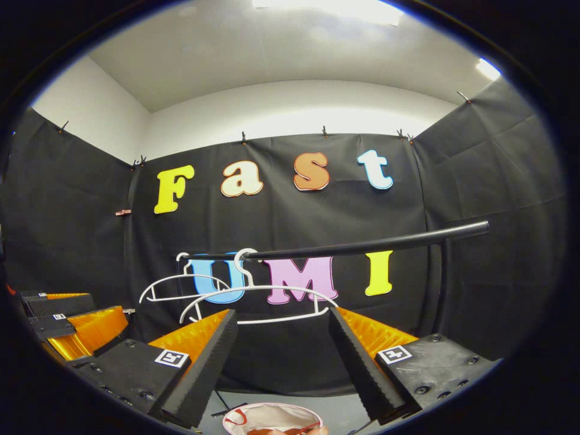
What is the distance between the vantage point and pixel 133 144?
1.19 m

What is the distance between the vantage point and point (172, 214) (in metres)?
0.96

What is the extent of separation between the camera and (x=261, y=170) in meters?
1.06

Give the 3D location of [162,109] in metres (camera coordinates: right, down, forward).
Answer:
(-1.439, -1.451, 1.536)

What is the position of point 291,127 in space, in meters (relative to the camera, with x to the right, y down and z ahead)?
(0.021, -0.828, 1.425)

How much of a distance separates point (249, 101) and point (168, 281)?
180.4 centimetres

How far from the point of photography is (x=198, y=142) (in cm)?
131.7

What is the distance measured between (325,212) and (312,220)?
8.8 centimetres

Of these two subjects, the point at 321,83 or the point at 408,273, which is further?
the point at 321,83

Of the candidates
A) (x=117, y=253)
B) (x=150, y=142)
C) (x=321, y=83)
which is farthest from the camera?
(x=321, y=83)

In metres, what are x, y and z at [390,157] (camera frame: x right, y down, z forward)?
(0.669, -0.448, 1.107)

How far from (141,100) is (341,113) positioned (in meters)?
2.15

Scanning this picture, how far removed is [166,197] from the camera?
965 millimetres

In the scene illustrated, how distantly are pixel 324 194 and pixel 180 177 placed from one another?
850 millimetres

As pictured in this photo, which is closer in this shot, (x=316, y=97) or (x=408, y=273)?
(x=408, y=273)

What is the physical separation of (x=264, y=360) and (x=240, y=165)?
1.28 meters

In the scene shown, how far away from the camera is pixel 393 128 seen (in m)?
1.32

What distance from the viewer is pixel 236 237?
0.96 m

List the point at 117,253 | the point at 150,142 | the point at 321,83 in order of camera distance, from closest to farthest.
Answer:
the point at 117,253, the point at 150,142, the point at 321,83

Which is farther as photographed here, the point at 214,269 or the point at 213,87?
the point at 213,87

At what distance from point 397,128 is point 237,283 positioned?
5.879 ft

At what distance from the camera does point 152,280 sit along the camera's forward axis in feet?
2.73

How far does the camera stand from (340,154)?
110.0 centimetres
